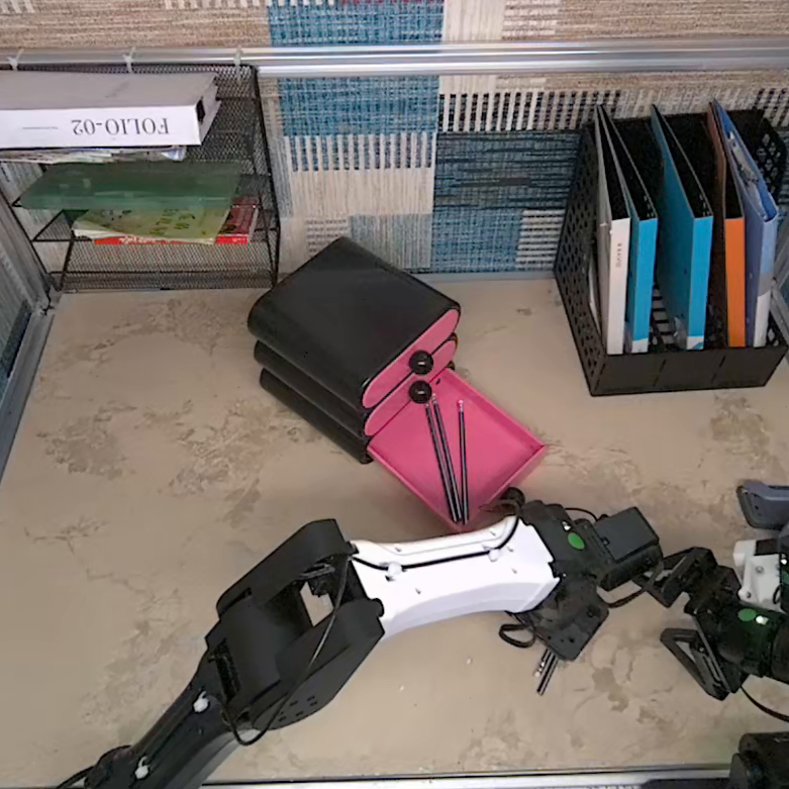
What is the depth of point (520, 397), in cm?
107.6
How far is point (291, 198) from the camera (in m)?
1.15
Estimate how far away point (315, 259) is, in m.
1.01
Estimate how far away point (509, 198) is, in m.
1.17
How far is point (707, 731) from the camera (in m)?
0.81
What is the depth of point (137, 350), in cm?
115.9
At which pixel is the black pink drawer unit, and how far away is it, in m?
(370, 372), 0.884 m
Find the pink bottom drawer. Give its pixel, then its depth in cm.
(500, 447), 101.9 cm
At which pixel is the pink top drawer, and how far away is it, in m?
(420, 349), 0.924 m
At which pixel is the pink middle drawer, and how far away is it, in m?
(395, 400), 0.949 m
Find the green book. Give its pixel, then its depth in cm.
(72, 190), 100.0 cm
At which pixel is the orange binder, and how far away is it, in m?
(727, 256), 0.919 m
